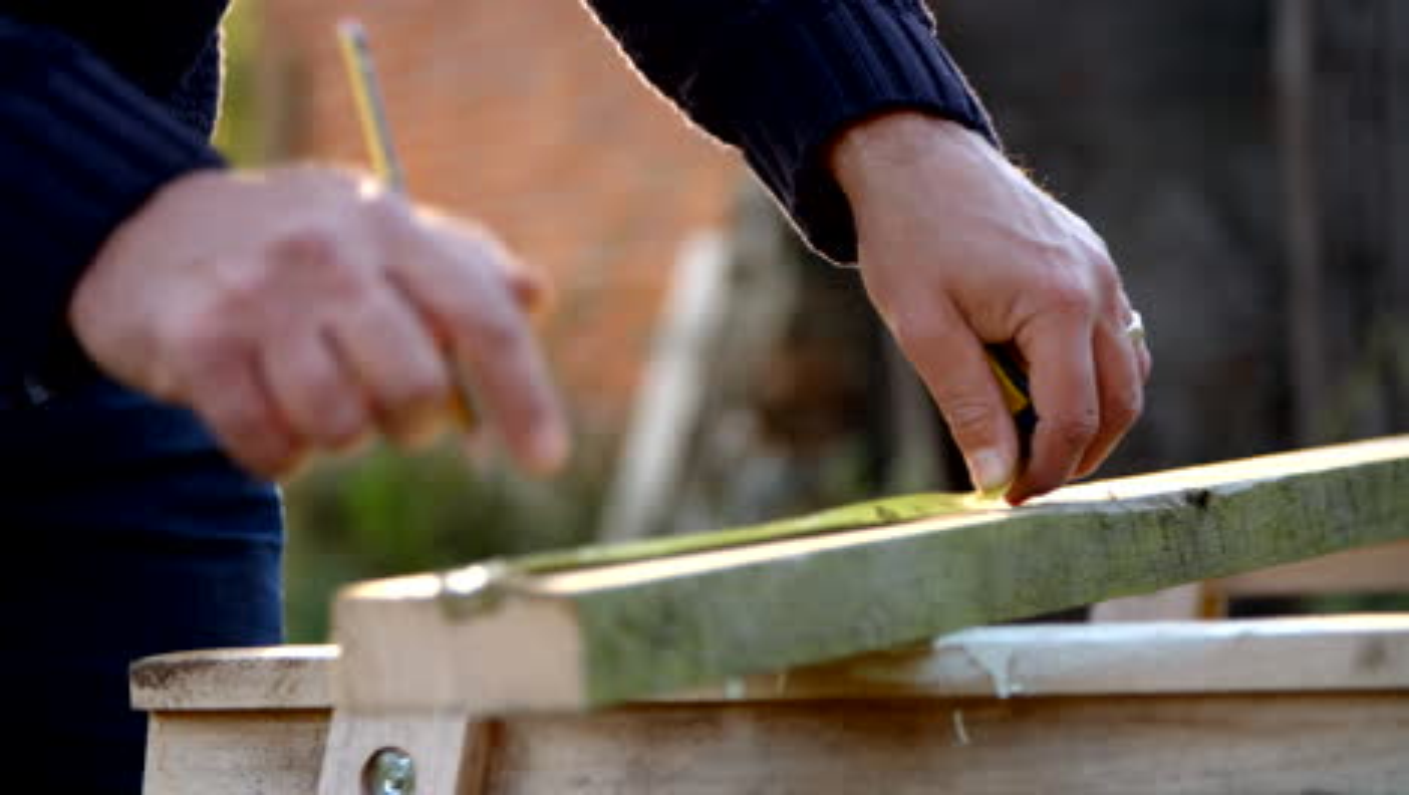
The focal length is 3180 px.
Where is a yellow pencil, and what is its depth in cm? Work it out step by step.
Position in the image: (386, 155)
Edge pixels: (344, 19), (471, 426)
Size in the image = √((471 - 344)² + (426 - 19)²) = 426 px
Actual size ≈ 15.0 cm
Distance from the camera = focal length × actual size / size in the image = 3180 × 15.0 / 426 = 112.0 cm
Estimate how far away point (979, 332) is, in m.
1.307
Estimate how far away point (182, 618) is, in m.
1.471
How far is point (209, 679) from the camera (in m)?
1.236
